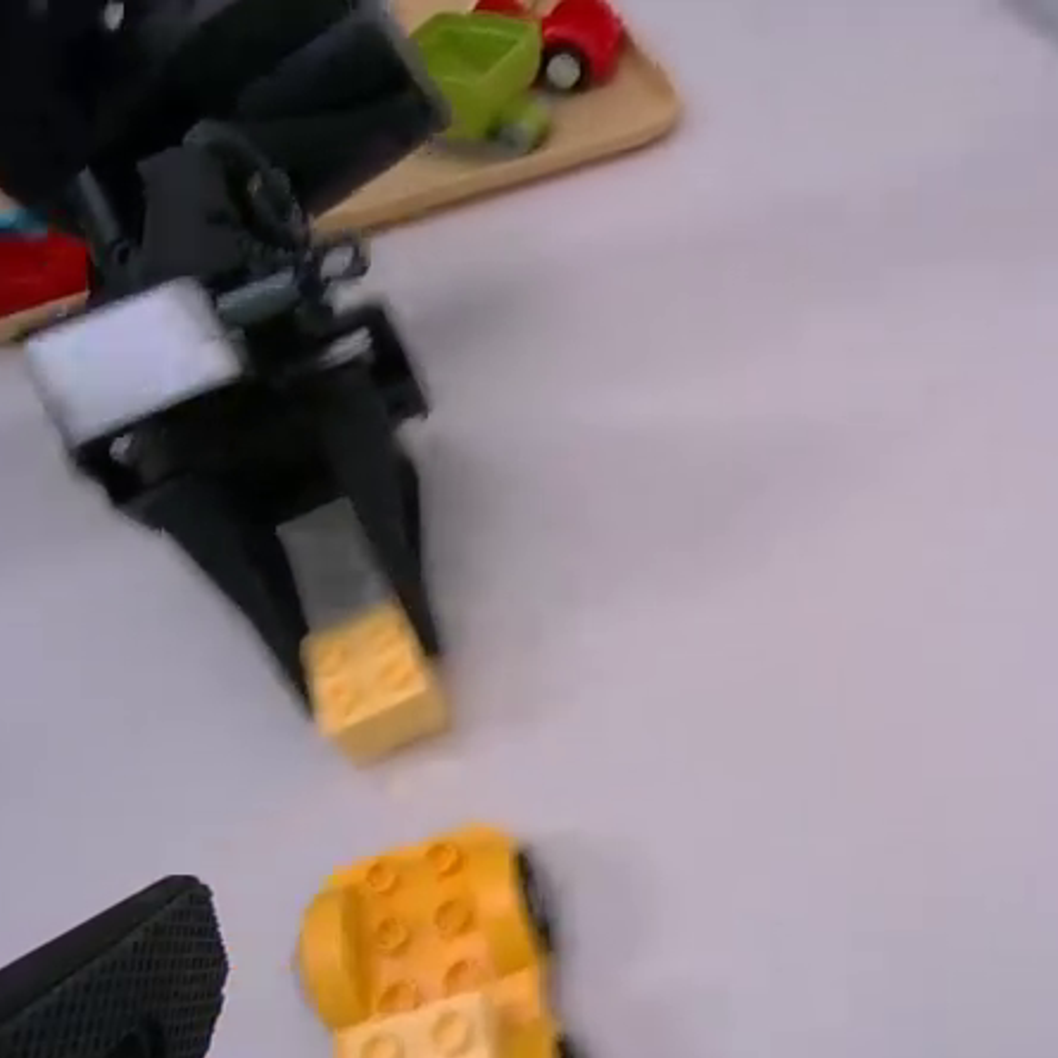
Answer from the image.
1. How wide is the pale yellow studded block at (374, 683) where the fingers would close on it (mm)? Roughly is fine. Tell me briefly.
Maybe 35 mm.
